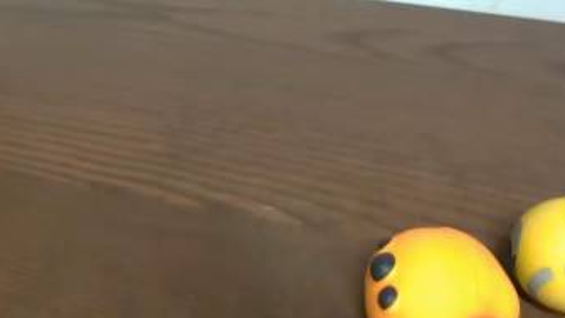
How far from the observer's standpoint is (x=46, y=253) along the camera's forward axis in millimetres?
298

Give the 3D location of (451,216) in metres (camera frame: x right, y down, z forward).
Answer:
(0.104, 0.035, 0.342)

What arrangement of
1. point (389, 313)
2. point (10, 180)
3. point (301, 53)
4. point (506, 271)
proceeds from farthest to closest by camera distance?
point (301, 53)
point (10, 180)
point (506, 271)
point (389, 313)

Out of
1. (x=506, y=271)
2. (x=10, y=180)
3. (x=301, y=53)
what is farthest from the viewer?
(x=301, y=53)

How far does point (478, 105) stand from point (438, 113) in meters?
0.04

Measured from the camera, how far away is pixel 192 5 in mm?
559

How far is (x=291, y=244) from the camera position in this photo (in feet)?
1.04

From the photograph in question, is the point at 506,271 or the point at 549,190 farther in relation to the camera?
the point at 549,190

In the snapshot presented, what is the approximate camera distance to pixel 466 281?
0.23 metres

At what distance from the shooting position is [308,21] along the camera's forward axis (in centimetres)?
54.8

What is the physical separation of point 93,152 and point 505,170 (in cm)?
28.3

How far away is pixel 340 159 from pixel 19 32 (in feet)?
1.08

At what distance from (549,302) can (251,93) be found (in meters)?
0.26

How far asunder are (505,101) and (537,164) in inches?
3.10

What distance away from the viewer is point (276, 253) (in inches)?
12.23

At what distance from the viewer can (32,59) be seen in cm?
46.1

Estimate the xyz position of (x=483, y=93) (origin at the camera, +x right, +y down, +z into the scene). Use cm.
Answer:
(16.5, -5.4, 46.0)

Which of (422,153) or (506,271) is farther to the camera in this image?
(422,153)

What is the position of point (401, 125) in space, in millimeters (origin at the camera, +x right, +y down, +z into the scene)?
(88, -25, 416)

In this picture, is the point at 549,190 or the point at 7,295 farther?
the point at 549,190

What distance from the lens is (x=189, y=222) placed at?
1.062 ft

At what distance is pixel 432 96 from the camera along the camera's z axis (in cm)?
45.0

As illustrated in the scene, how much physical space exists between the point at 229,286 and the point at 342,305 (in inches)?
2.36
